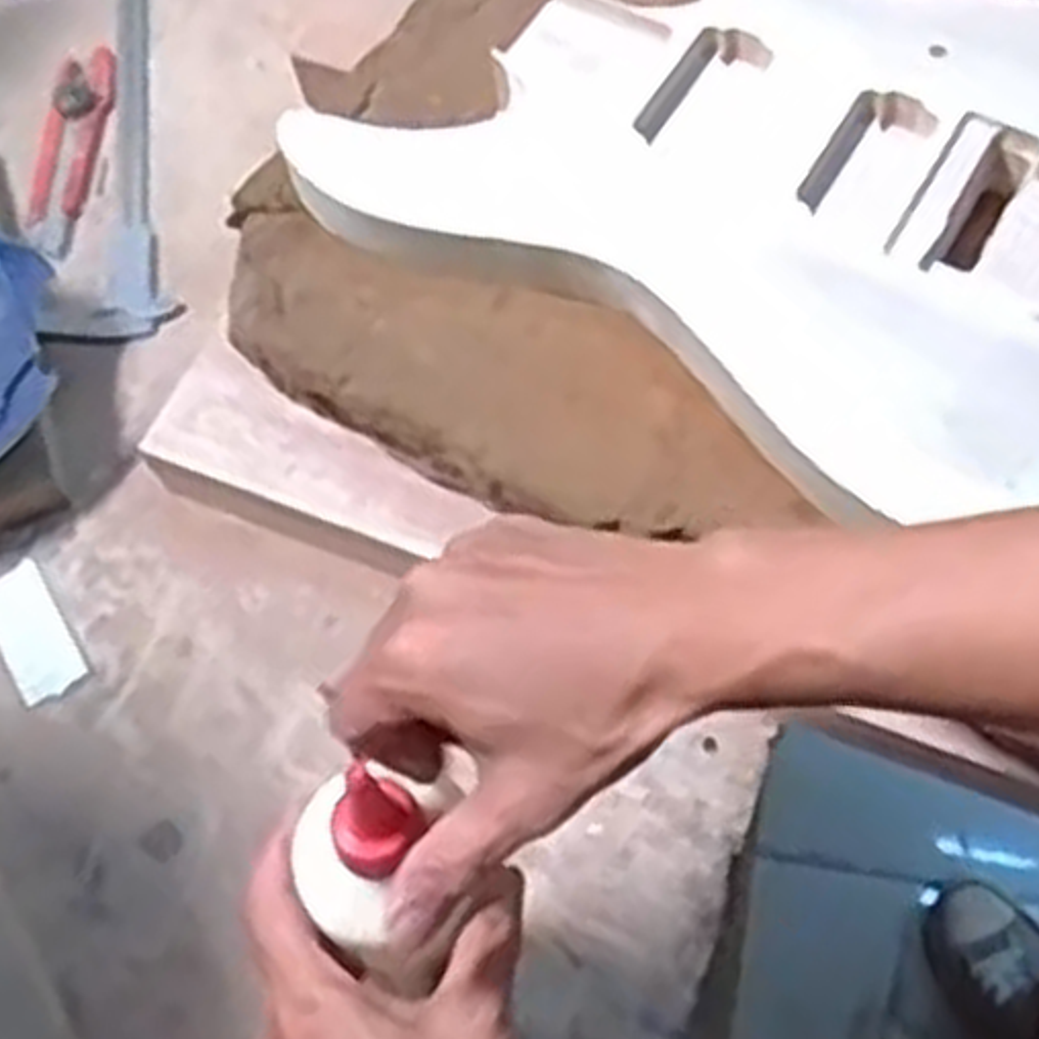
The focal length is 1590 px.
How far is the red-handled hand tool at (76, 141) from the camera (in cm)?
95.6
